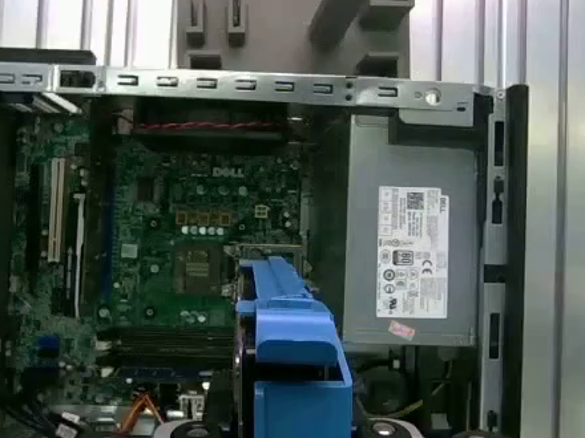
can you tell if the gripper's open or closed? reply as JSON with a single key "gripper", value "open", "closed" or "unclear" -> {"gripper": "unclear"}
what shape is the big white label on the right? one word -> Rectangular
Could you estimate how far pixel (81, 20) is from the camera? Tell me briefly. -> The camera sees pixel (81, 20) at a depth of 0.450m.
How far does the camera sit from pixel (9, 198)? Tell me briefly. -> Pixel (9, 198) is at a depth of 0.415m.
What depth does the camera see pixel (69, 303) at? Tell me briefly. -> The z-distance from the camera to pixel (69, 303) is 0.432m.
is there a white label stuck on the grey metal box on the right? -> Yes, there's a white printed label on it.
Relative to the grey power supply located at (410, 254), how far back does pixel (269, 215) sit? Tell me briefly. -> Relative to the grey power supply located at (410, 254), pixel (269, 215) is further back by 0.132m.
